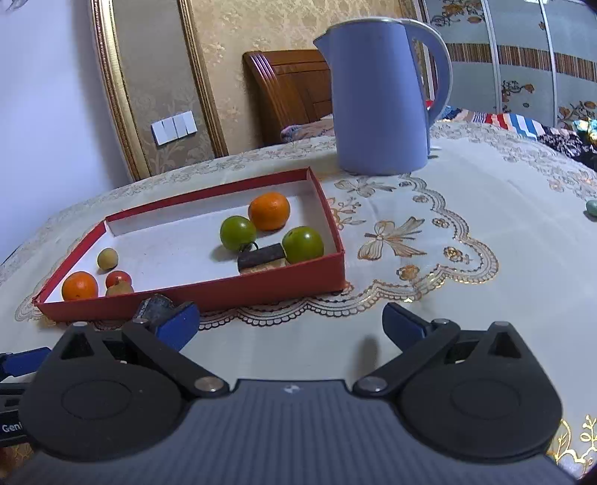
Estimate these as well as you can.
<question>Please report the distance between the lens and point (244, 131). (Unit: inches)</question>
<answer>47.4 in.</answer>
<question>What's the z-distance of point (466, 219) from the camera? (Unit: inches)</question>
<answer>9.4 in.</answer>
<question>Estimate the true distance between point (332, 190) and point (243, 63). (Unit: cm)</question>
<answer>108.7 cm.</answer>
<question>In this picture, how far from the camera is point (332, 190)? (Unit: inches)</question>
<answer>14.0 in.</answer>
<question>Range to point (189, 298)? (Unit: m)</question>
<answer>0.190 m.</answer>
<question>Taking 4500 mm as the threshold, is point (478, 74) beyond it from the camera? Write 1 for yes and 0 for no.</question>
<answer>0</answer>
